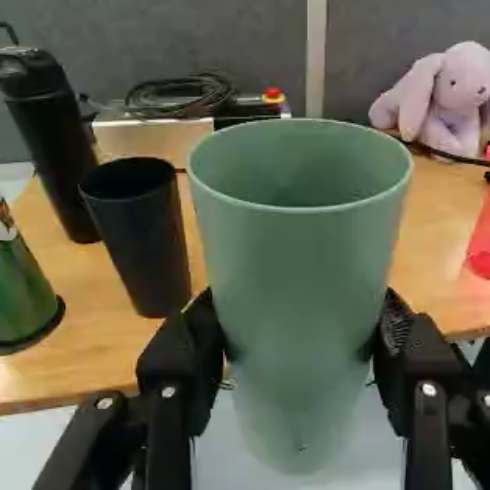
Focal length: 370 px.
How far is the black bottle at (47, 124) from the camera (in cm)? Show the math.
True size ≈ 7.0 cm
Edge pixels: (24, 137), (79, 107)
Apparent size = √((79 - 24)² + (137 - 107)²) = 63 px
Depth = focal length · true size / apparent size = 370 · 7.0 / 63 = 41.1 cm
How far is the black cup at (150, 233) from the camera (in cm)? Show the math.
True size ≈ 7.4 cm
Edge pixels: (108, 251), (181, 220)
Apparent size = √((181 - 108)² + (251 - 220)²) = 79 px
Depth = focal length · true size / apparent size = 370 · 7.4 / 79 = 34.7 cm
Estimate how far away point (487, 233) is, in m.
0.46
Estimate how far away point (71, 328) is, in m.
0.41
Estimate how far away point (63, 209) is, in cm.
49.8
